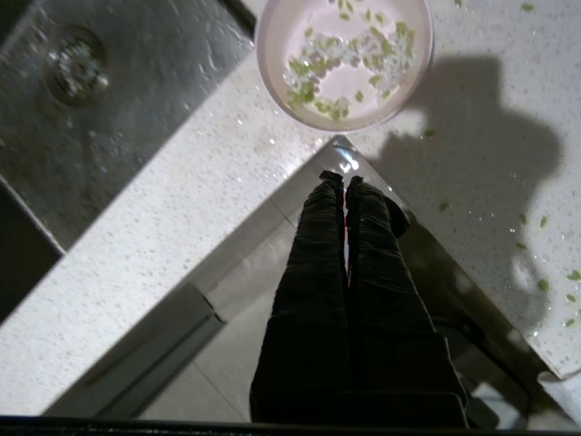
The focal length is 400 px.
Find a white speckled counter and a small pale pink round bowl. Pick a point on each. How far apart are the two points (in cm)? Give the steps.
White speckled counter: at (520, 182), depth ≈ 29.4 cm
Small pale pink round bowl: at (344, 63), depth ≈ 29.3 cm
Gap in the image plane ≈ 15.9 cm
Depth gap = 29.4 − 29.3 = 0.1 cm
Total distance = √(gap in the image plane² + depth gap²) = √(15.9² + 0.1²) = 15.9 cm
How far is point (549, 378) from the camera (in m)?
0.321
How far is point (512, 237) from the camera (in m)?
0.302
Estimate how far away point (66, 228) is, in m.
0.649
